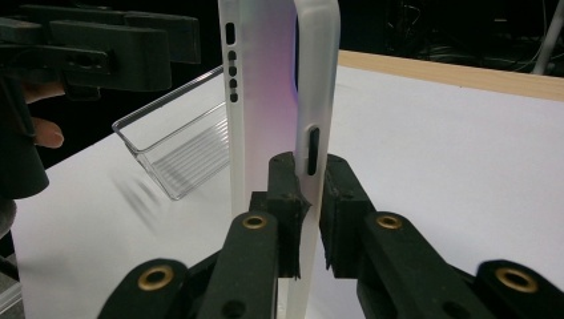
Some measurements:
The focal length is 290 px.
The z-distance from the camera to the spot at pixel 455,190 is 25.0 cm.
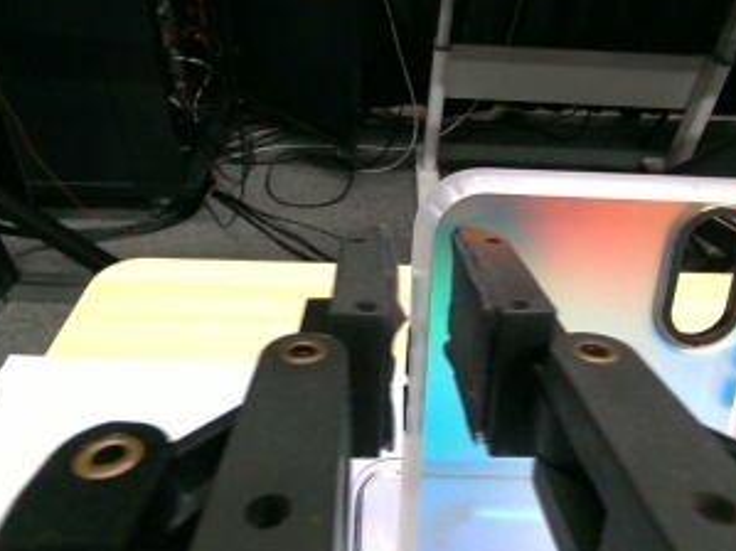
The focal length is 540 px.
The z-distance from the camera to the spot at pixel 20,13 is 107.8 cm.
